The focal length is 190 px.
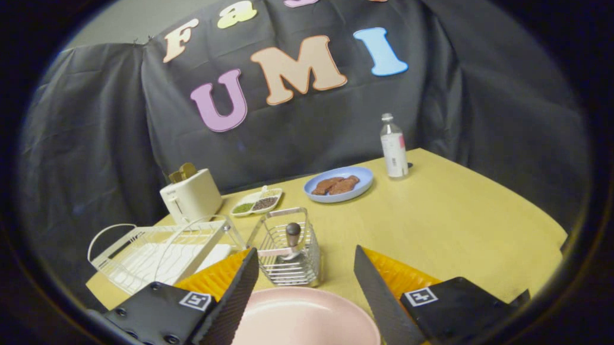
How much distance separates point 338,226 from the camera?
0.360m

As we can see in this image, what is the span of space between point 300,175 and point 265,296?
0.690 meters

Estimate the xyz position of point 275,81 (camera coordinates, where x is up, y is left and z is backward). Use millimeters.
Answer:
(447, 136, -740)

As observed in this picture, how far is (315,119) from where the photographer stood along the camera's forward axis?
775 mm

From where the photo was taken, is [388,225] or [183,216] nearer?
[388,225]

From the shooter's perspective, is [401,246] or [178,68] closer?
[401,246]

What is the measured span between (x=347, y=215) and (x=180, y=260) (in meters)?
0.399

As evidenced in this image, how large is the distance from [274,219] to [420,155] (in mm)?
536

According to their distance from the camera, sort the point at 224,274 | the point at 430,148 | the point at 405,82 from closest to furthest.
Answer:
the point at 224,274 < the point at 405,82 < the point at 430,148

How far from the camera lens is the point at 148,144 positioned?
812 millimetres

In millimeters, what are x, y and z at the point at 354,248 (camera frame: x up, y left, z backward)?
(-141, -77, -285)

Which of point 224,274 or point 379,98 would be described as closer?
point 224,274

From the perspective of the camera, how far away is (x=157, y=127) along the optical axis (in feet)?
2.744

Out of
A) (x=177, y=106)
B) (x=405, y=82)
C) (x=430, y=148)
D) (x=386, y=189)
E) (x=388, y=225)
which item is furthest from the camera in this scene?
(x=177, y=106)

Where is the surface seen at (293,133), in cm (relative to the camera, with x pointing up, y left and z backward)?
(19.1, 5.9, -81.0)

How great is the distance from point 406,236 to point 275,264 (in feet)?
0.688

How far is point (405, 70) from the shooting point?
24.28 inches

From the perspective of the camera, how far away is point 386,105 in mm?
688

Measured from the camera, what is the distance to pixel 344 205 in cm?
43.4

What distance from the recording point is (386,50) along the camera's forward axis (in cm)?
60.7

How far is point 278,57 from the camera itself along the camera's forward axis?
699 millimetres

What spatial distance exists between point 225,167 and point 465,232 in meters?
0.951

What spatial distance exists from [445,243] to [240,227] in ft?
1.508
